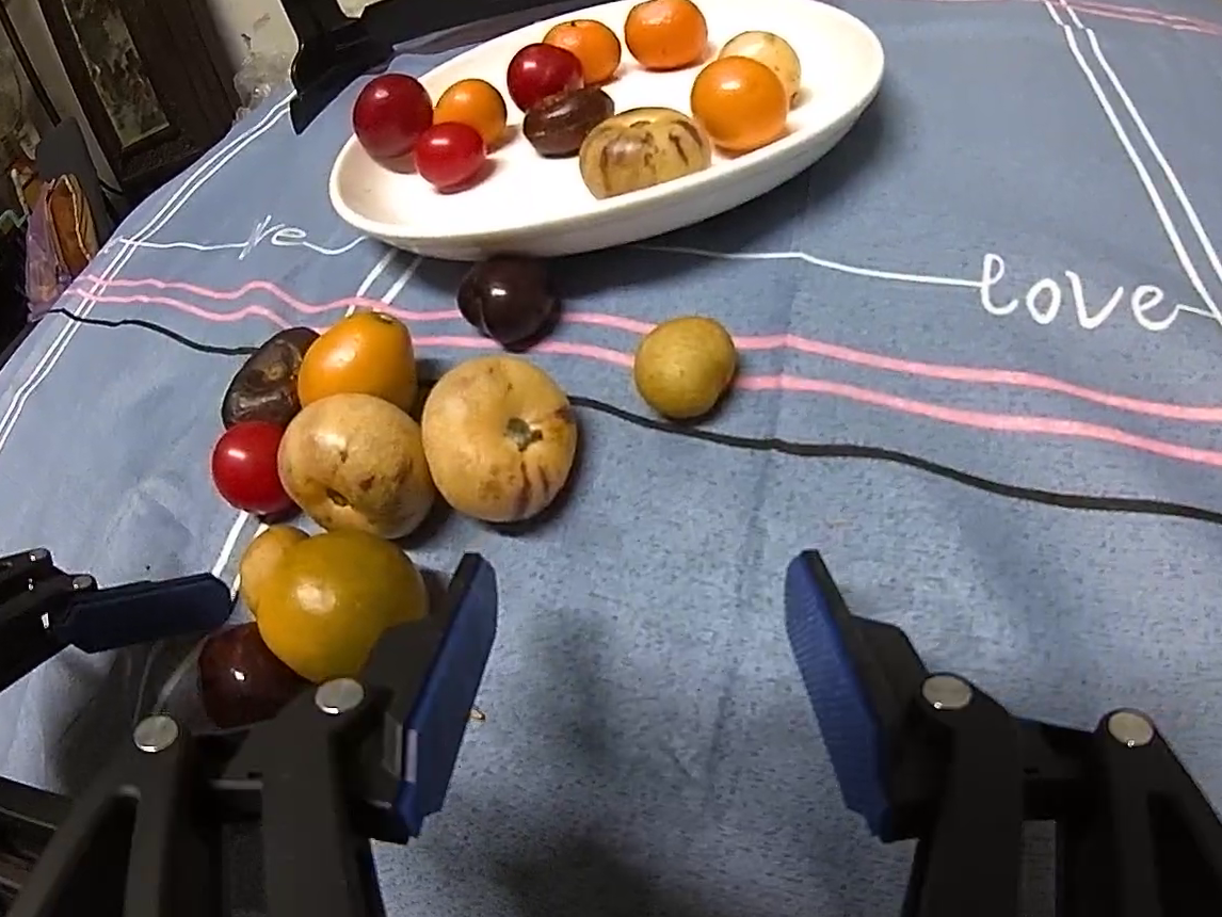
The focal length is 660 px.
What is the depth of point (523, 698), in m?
0.136
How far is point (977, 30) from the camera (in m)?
0.287
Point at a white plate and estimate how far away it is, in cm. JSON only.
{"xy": [566, 213], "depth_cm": 18.7}
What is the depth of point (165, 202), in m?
0.404
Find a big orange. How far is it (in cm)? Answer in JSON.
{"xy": [365, 353], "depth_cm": 17.9}
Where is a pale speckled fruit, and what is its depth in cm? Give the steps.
Location: (685, 363)
Edges: (647, 403), (723, 327)
Apparent span = √((723 − 647)² + (403 − 327)²) = 107 px
Real span ≈ 2.8 cm
Distance = focal length × real span / apparent span = 660 × 2.8 / 107 = 17.3 cm
